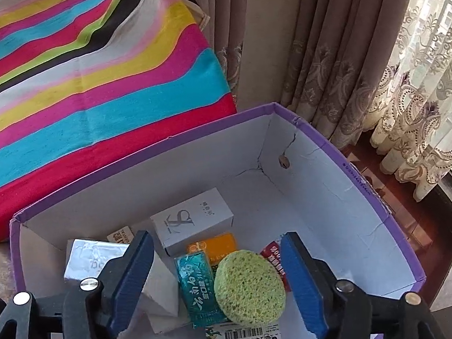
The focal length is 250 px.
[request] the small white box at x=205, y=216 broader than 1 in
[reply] yes
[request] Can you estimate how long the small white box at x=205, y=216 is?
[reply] 3.2 in
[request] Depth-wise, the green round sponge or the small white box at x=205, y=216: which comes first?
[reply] the green round sponge
